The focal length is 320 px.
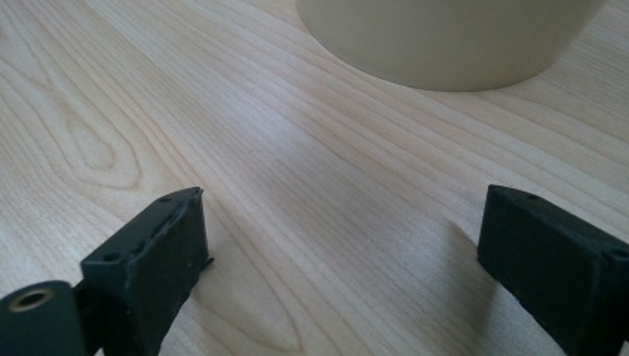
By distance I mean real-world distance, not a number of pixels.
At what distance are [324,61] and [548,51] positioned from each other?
3.43 inches

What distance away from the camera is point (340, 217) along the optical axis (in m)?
0.106

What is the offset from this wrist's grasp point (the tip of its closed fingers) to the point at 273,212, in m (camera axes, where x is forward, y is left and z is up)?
(-0.006, 0.022, -0.005)

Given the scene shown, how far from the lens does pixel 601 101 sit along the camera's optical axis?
129mm

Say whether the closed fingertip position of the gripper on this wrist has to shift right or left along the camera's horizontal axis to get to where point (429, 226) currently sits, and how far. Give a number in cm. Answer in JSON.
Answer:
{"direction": "right", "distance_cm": 2.9}

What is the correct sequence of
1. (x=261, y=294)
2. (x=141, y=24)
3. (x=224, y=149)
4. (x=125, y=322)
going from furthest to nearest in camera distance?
(x=141, y=24) > (x=224, y=149) > (x=261, y=294) > (x=125, y=322)

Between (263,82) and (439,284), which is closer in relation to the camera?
(439,284)

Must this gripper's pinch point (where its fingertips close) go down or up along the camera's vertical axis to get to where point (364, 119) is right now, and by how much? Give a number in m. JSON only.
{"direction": "up", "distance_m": 0.029}

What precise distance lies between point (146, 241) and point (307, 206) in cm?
5.5

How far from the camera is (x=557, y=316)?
0.063 metres

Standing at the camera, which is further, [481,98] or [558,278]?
[481,98]

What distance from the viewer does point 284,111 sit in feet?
0.417

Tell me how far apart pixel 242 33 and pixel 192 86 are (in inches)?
1.48

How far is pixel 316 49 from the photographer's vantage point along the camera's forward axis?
14.4 centimetres

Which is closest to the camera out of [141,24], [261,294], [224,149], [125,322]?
[125,322]

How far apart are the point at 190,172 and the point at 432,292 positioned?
88mm

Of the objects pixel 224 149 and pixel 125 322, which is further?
pixel 224 149

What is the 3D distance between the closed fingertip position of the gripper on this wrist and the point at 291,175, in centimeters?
1.8

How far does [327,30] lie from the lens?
0.450 feet

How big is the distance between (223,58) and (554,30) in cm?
12.7

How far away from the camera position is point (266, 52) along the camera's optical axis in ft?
0.469

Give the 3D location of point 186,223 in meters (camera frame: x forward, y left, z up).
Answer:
(0.076, 0.030, -0.011)

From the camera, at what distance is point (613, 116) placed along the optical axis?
0.412 ft

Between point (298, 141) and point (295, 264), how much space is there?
0.149 feet

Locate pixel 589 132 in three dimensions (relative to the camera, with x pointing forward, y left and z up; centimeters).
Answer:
(12.2, -10.5, 1.7)

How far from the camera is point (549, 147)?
0.389 feet

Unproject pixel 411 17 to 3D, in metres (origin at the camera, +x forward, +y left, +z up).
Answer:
(0.108, -0.033, 0.054)
